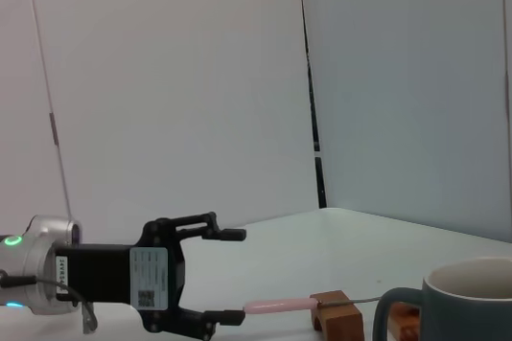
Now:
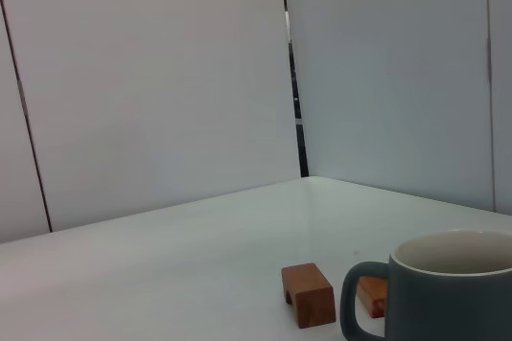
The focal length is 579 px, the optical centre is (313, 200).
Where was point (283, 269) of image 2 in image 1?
[311, 296]
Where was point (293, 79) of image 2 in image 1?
[313, 113]
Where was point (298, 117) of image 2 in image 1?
[317, 149]
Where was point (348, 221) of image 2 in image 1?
[369, 251]
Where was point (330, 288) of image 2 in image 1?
[359, 315]
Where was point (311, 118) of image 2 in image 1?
[330, 151]
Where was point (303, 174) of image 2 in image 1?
[321, 205]
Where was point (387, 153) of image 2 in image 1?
[406, 185]
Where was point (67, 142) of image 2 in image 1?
[96, 172]
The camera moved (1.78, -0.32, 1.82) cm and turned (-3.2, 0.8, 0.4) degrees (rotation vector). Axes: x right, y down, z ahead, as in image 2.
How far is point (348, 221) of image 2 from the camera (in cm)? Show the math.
In image 1: (369, 251)
Lens distortion: small
Without the rotation = (369, 251) rotated by (3.2, -0.8, -0.4) degrees = (361, 218)
Disparity in x = 361 - 348 = 13 px
Pixels from centre = 361 - 313 = 48 px
Depth = (focal length * move right - pixels from centre * move ahead) / disparity = (579 * 1.78 - 48 * 1.82) / 13 = (1030.62 - 87.36) / 13 = 943.26 / 13 = 72.6 cm
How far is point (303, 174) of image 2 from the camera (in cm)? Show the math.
In image 1: (321, 205)
Lens distortion: small
Without the rotation = (321, 205) rotated by (3.2, -0.8, -0.4) degrees = (313, 173)
Disparity in x = 313 - 303 = 10 px
Pixels from centre = 313 - 313 = 0 px
Depth = (focal length * move right - pixels from centre * move ahead) / disparity = (579 * 1.78 - 0 * 1.82) / 10 = (1030.62 - 0) / 10 = 1030.62 / 10 = 103.1 cm
